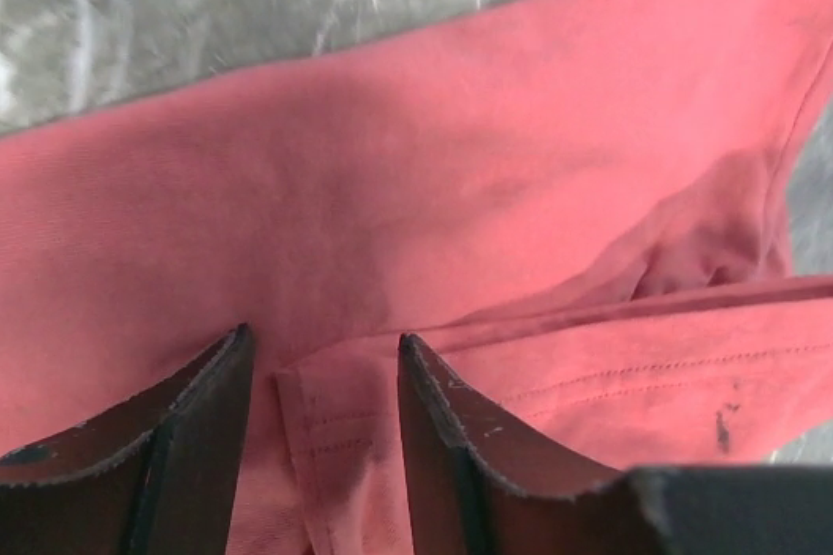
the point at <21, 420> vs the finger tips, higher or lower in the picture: lower
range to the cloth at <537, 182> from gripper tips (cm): 7
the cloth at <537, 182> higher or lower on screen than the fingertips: higher
